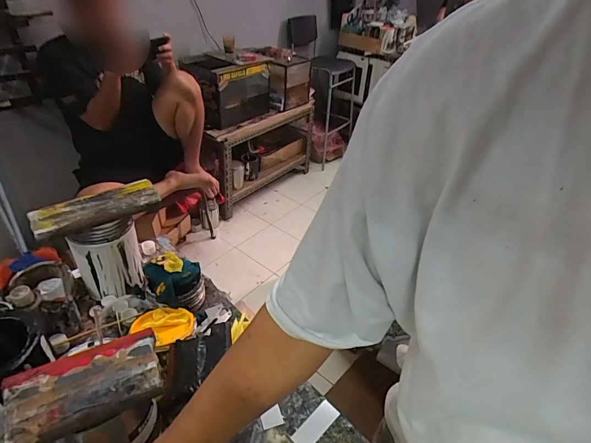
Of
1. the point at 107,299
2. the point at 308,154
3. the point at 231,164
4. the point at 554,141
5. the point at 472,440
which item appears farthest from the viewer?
the point at 308,154

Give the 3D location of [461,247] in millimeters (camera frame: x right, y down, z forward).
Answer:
(99, 16, 217)

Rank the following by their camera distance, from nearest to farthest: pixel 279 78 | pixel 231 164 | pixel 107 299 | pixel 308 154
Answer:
pixel 107 299 → pixel 231 164 → pixel 279 78 → pixel 308 154

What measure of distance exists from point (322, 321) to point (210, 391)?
6.02 inches

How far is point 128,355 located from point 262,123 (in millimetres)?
1985

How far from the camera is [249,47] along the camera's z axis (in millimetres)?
2569

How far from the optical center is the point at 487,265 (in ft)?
0.681

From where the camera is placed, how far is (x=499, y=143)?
0.190 m

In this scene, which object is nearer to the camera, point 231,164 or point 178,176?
point 178,176

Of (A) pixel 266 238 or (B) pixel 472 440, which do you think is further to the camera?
(A) pixel 266 238

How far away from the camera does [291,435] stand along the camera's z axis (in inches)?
20.54

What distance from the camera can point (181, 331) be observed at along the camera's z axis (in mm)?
594

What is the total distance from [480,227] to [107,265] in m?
0.635

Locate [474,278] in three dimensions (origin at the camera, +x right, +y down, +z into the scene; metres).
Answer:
(0.106, 0.034, 0.216)

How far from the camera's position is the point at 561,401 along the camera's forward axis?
189mm

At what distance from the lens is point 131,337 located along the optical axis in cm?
44.2

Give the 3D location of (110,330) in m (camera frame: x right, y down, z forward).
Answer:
(-0.318, 0.186, 0.622)

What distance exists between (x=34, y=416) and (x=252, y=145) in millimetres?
2231

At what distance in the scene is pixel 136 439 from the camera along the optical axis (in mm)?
429

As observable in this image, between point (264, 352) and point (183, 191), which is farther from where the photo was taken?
point (183, 191)

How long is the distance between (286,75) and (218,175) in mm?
847

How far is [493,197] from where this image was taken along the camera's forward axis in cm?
19.8

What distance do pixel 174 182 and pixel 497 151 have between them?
63.03 inches
